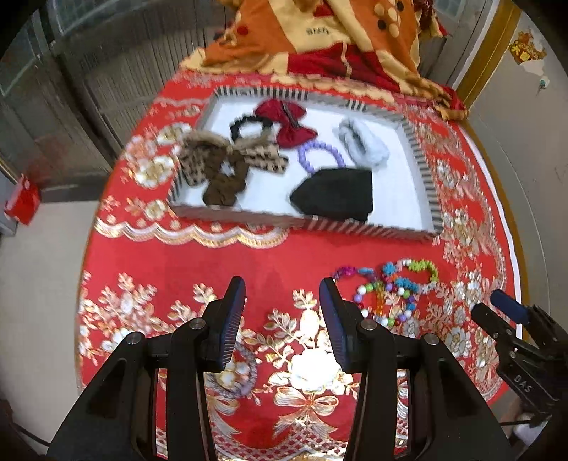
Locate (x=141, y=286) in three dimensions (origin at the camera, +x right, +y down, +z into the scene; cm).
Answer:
(-15.9, 6.3, 20.8)

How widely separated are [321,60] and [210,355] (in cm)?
53.7

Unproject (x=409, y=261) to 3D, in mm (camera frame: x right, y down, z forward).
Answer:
(157, 37, 233)

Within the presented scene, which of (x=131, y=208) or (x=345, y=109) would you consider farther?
(x=345, y=109)

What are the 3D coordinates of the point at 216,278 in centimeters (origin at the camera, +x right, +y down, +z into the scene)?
(-6.9, 4.9, 22.0)

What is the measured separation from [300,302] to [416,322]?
15.0cm

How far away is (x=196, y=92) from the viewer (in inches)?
13.64

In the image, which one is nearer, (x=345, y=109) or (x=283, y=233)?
(x=283, y=233)

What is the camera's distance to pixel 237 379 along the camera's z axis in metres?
0.182

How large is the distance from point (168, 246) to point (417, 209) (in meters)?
0.334

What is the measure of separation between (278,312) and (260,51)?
51.5 centimetres

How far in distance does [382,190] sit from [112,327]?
394 mm

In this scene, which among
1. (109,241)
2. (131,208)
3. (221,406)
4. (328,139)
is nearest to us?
(221,406)

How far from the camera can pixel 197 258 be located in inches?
8.95

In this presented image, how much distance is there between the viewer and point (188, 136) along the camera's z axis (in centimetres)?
22.3

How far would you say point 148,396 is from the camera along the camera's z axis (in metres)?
0.049

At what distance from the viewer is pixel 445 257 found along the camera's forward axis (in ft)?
0.817

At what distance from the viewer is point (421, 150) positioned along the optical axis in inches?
10.79

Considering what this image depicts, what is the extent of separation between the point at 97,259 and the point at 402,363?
1.033ft

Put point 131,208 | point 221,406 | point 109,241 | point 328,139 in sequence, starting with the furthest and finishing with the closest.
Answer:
point 328,139, point 131,208, point 109,241, point 221,406

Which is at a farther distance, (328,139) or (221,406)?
(328,139)

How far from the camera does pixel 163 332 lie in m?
0.193

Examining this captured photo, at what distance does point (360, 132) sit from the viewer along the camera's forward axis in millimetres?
264
